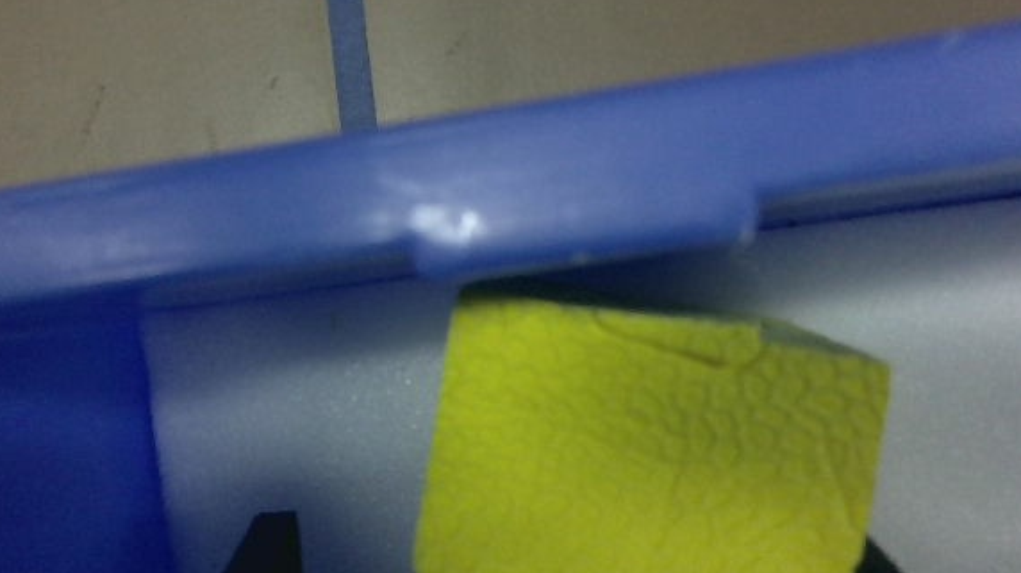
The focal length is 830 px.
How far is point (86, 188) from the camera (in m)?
0.080
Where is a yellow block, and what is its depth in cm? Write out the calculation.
Pixel: (652, 482)
Endpoints: (427, 475), (869, 519)
Size in pixels = √((869 - 427)² + (519 - 475)²) = 444 px
Real size ≈ 6.0 cm
Depth = focal length × real size / size in pixels = 830 × 6.0 / 444 = 11.2 cm
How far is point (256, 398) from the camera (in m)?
0.185
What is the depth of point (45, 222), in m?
0.080
